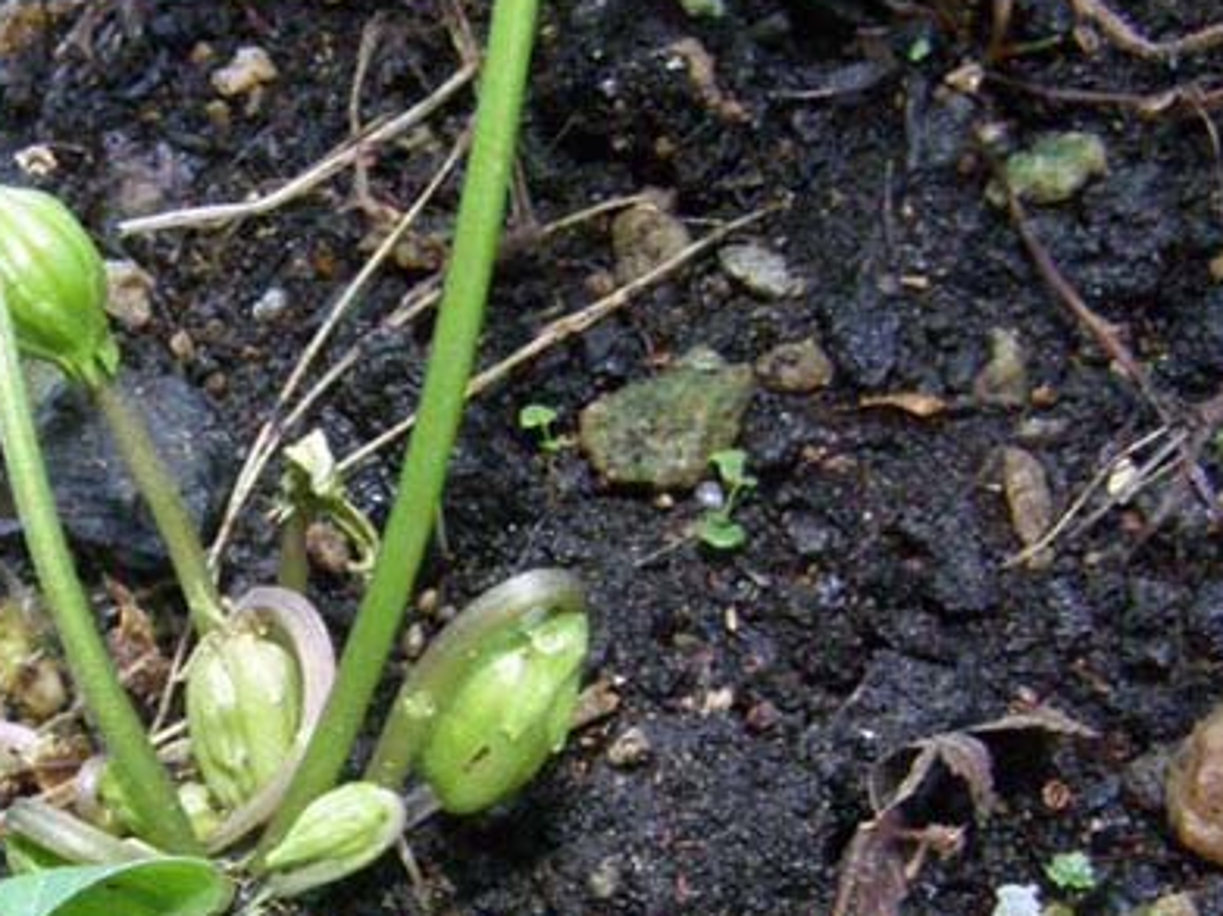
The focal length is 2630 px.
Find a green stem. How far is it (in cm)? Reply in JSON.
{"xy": [161, 501], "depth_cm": 13.3}
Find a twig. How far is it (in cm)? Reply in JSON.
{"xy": [570, 326], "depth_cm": 14.2}
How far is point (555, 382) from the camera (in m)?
0.142
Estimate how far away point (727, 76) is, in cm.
14.7
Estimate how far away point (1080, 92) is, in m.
0.143
